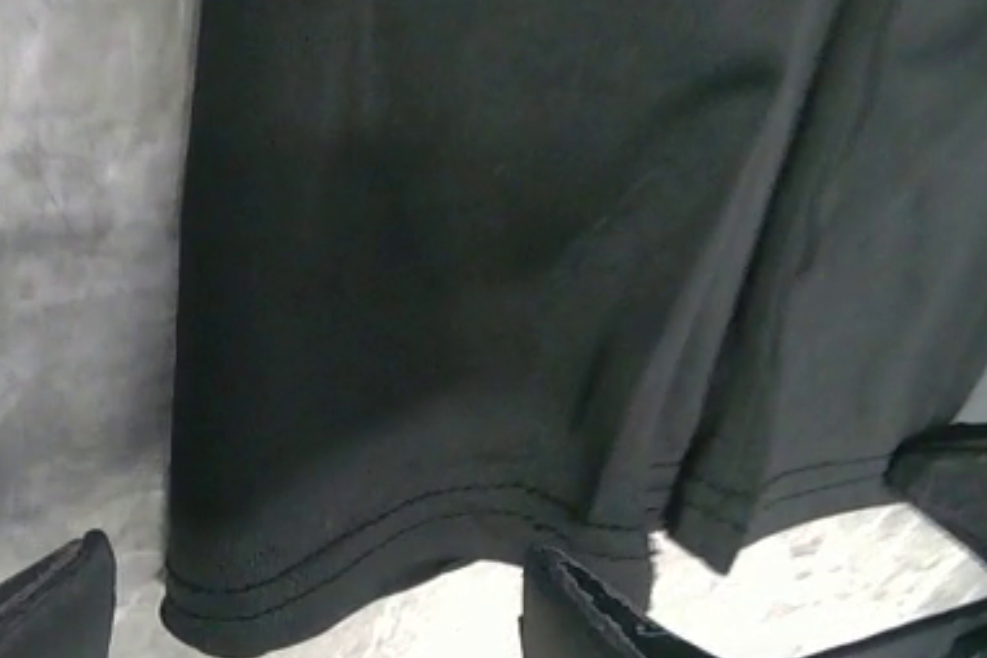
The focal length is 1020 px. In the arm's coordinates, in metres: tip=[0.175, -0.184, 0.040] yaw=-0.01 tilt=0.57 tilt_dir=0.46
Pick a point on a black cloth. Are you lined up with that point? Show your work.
Black cloth: at (643, 159)
Where the gripper would land: (248, 479)
Offset right in the picture ~ 0.080 m
Offset up in the picture ~ 0.039 m
Picture right, in the arm's axes = (cos(yaw), sin(yaw)) = (cos(-0.01), sin(-0.01)) = (1.000, -0.010)
Picture up, in the arm's axes = (-sin(yaw), cos(yaw)) = (0.010, 1.000)
Move = offset right * picture right + offset up * picture up = 0.080 * (1.000, -0.010) + 0.039 * (0.010, 1.000) = (0.080, 0.038) m
Goal = tip + move = (0.175, -0.184) + (0.080, 0.038) = (0.255, -0.146) m
Length of the move = sqrt(0.080**2 + 0.038**2) = 0.089 m
Lined up (within 0.02 m)? 0.089 >= 0.02, so no
